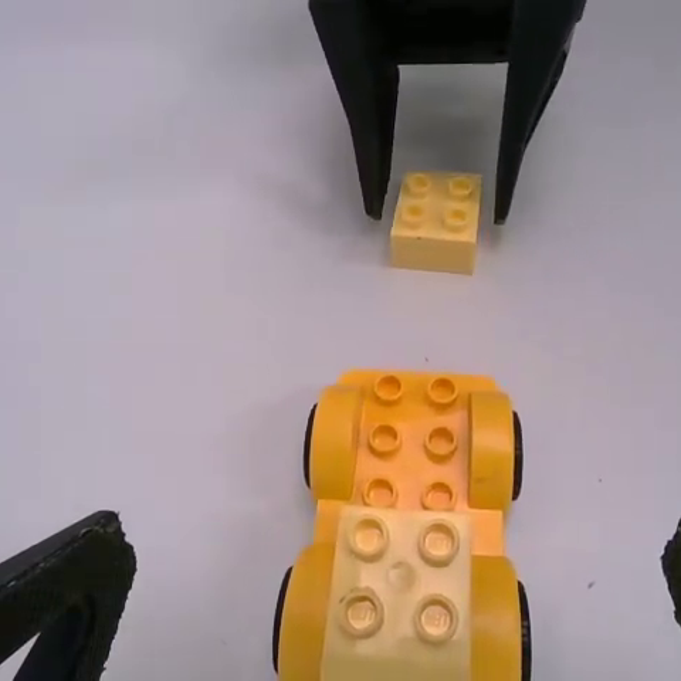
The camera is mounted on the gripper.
(1) Which way is the light yellow block @ <436, 219> from the gripper, left or right? Answer in a sentence.
Solution: It's right for the light yellow block @ <436, 219>.
(2) Would a 210 mm advance of the TCP along its approach vector fall short of the light yellow block @ <436, 219>?
Solution: no
